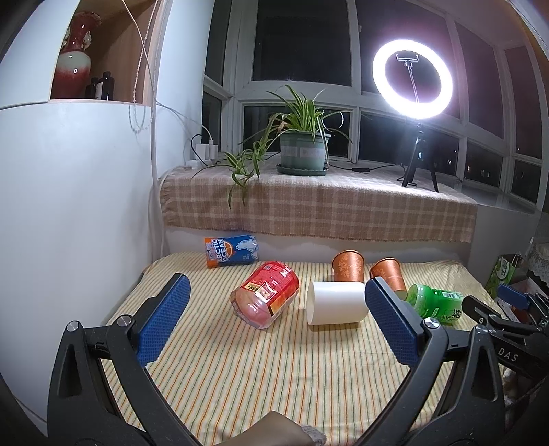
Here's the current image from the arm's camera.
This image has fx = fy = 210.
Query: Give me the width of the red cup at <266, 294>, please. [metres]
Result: approximately 0.076 metres
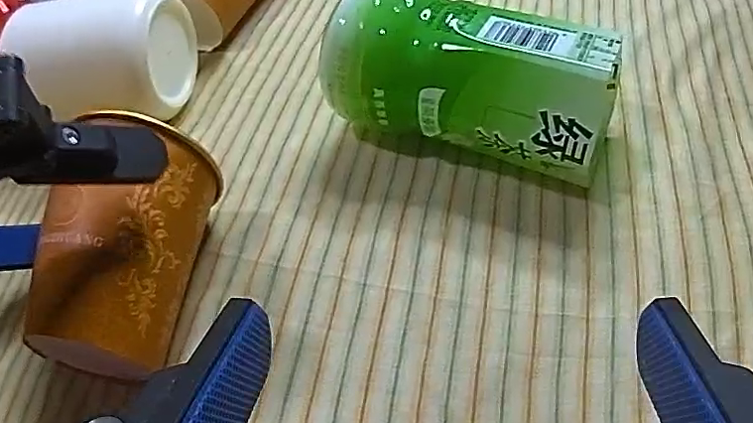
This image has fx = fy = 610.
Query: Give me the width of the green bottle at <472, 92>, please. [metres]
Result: approximately 0.057 metres
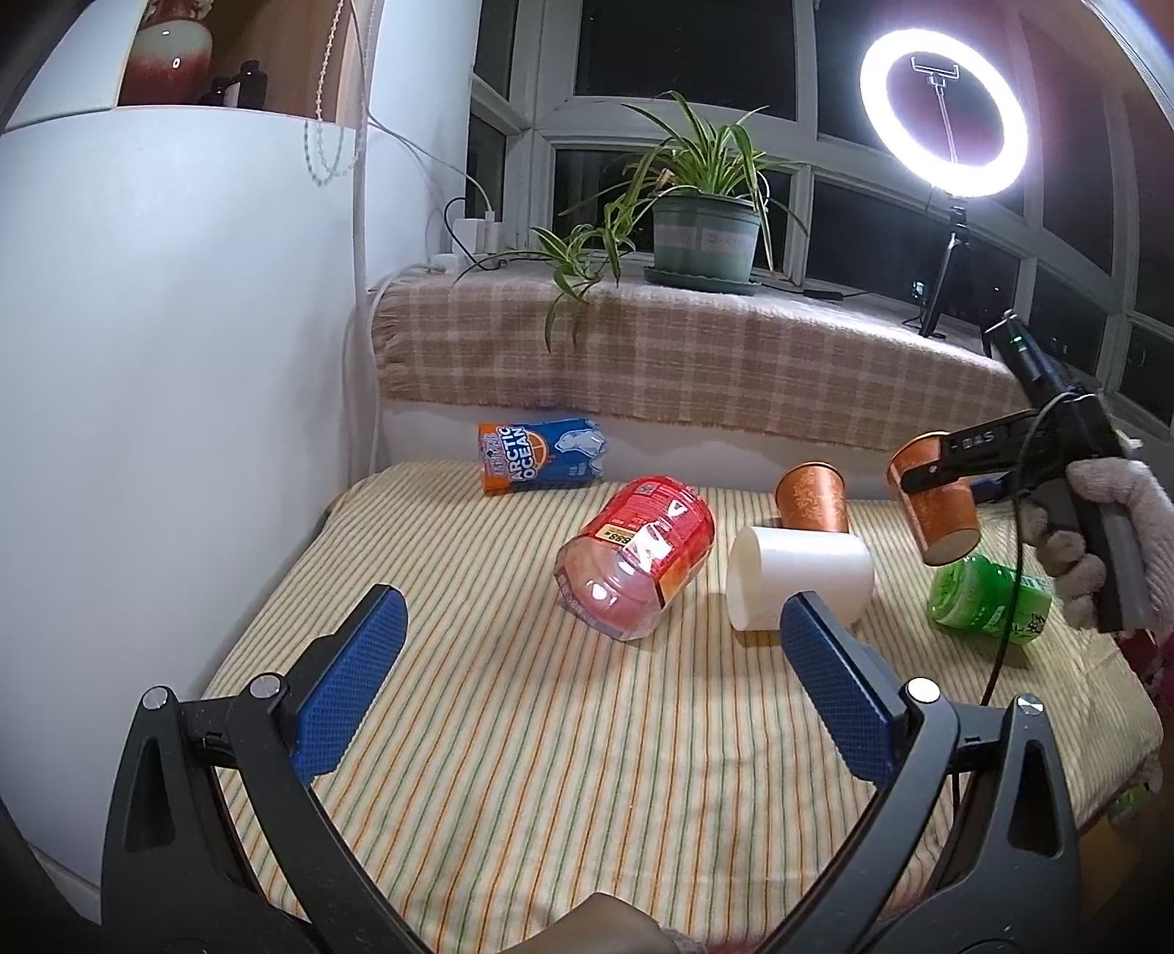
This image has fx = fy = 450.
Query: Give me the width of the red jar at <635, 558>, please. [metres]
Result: approximately 0.071 metres
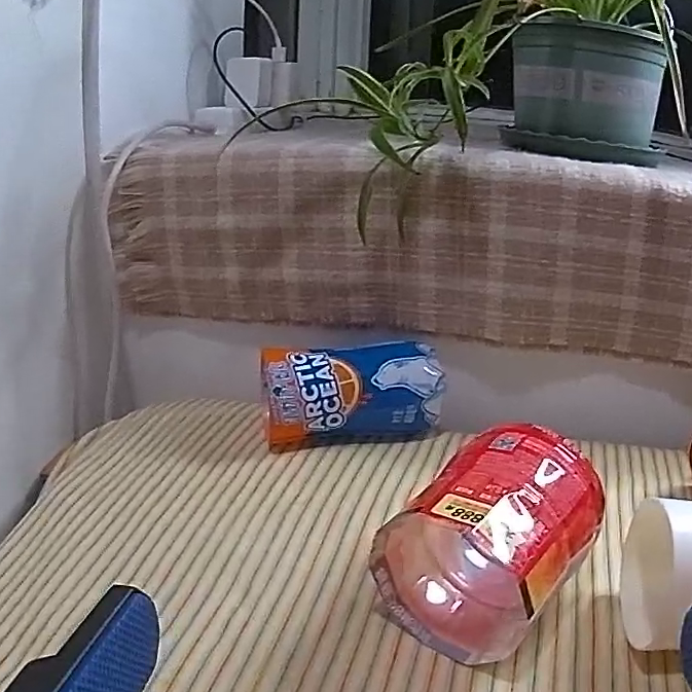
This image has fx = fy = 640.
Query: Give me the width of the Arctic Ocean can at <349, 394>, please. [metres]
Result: approximately 0.063 metres
